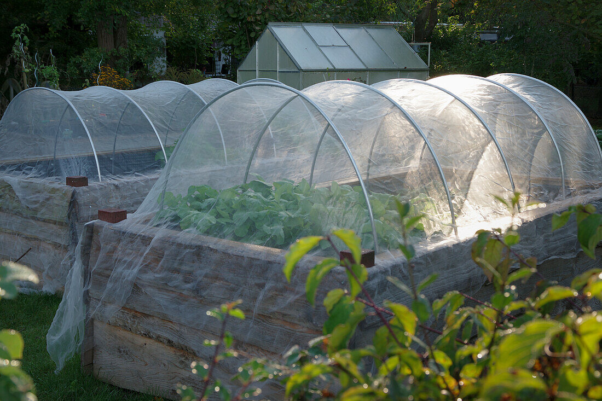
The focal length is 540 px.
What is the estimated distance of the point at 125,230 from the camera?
345 cm

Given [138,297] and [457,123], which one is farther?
[457,123]

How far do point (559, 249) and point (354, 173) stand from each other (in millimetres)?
1659

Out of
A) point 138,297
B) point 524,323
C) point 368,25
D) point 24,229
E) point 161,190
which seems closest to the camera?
point 524,323

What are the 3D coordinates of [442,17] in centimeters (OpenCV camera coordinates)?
(658, -850, 2500)

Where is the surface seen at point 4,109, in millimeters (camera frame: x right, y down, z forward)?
(-5434, -1663, 9844)

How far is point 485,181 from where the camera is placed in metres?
3.86

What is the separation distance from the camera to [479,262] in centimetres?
122

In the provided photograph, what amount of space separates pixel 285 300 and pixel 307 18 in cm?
1340

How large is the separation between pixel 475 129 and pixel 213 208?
204cm

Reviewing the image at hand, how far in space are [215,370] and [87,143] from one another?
12.3 feet

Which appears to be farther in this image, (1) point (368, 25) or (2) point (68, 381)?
(1) point (368, 25)

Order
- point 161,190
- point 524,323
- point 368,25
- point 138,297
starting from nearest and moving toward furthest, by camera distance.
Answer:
point 524,323
point 138,297
point 161,190
point 368,25

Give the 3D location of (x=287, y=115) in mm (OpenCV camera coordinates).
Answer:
(-97, -587, 3725)

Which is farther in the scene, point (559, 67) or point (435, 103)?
point (559, 67)

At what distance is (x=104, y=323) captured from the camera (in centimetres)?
352

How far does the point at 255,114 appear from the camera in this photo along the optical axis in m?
3.94

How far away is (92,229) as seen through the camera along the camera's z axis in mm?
3594

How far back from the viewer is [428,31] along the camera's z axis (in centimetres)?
2288

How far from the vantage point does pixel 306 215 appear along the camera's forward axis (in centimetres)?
315

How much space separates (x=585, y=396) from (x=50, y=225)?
5119mm

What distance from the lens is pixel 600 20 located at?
9648 mm

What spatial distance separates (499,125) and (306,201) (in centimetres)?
194
